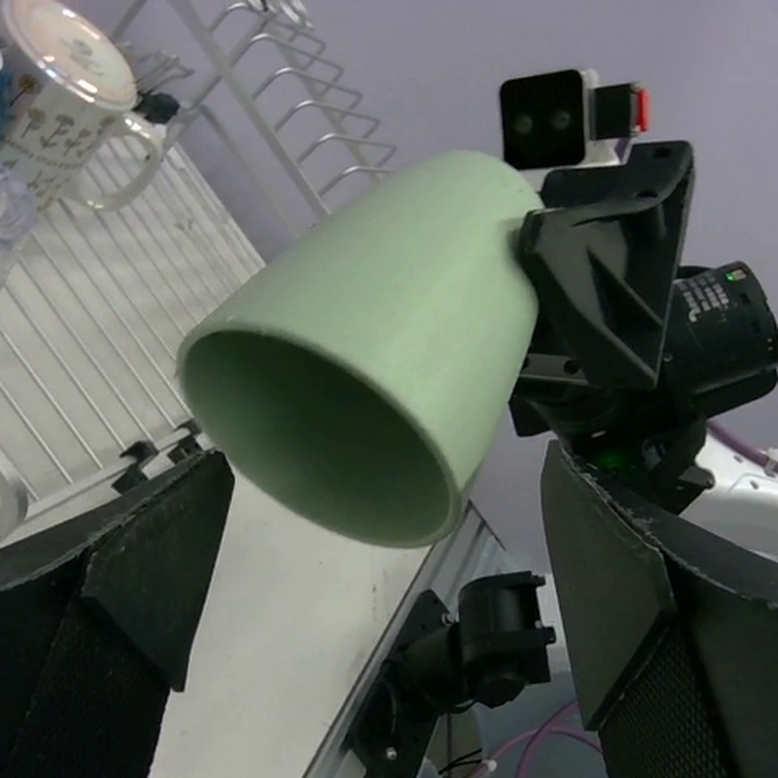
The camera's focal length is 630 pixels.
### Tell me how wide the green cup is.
3.6 inches

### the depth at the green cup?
5.7 inches

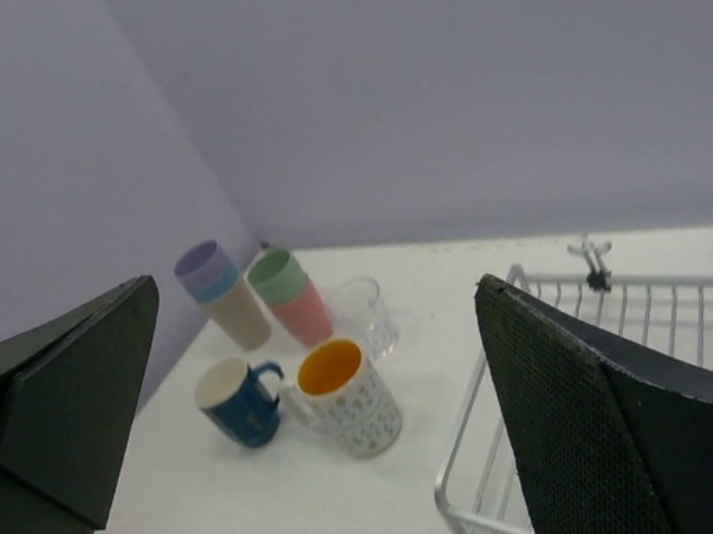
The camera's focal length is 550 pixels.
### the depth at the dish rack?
23.4 inches

